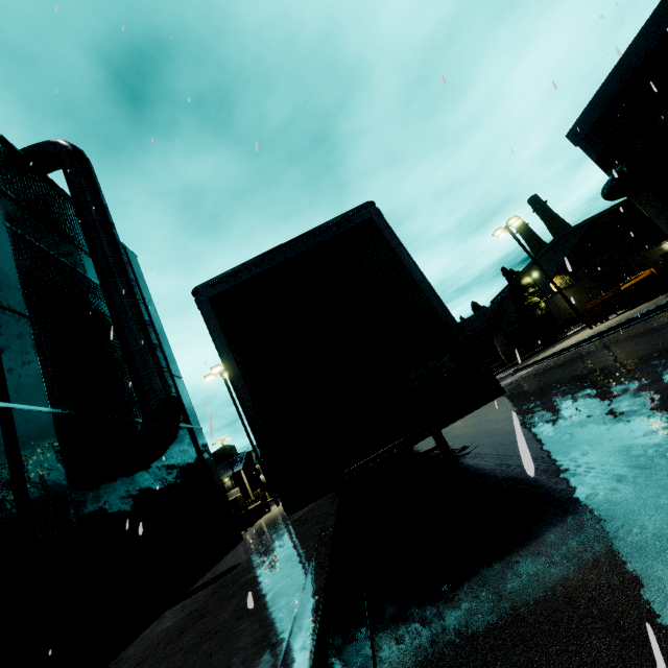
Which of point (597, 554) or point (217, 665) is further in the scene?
point (217, 665)

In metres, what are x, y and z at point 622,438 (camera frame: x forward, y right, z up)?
(4.12, 3.56, -1.29)

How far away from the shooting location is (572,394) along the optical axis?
8.12 m

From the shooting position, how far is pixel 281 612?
384 centimetres

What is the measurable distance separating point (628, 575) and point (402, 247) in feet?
11.4

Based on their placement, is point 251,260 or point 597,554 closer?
point 597,554

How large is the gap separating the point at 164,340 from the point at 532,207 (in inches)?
3263

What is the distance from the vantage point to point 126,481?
29.2 ft

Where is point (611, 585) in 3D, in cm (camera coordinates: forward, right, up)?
(212, 176, -159)

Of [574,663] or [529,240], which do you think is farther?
[529,240]

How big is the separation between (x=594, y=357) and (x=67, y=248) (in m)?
19.5

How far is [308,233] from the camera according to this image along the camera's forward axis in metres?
4.34

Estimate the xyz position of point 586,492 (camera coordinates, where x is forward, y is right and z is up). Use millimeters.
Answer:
(3371, 2544, -1596)

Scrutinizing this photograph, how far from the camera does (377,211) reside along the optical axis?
4332 mm

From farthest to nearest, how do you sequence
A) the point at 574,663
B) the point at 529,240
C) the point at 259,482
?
the point at 529,240, the point at 259,482, the point at 574,663

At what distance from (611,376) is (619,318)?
610 inches

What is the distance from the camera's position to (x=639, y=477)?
10.2 feet

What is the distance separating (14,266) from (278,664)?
10544 mm

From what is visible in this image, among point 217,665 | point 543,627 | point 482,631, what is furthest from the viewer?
point 217,665

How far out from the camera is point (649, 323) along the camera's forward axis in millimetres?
12945

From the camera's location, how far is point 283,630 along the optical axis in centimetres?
333

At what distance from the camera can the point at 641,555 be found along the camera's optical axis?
7.26 feet

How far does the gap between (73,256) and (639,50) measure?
26.4 meters
